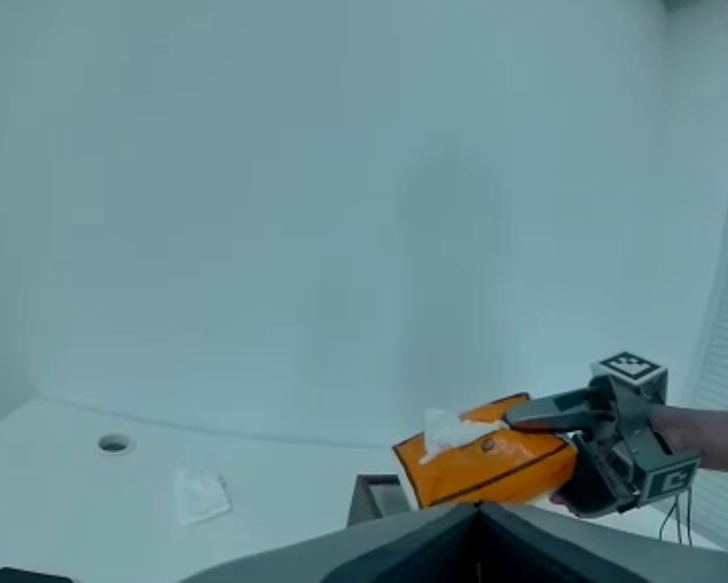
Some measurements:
- Guess how far the packet is from the lens. Answer in cm. Digits only.
= 21.9
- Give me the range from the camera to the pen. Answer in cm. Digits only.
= no pen visible
- Say the depth of the spot at pixel (704, 397). Answer in cm. Digits only.
= 42.0
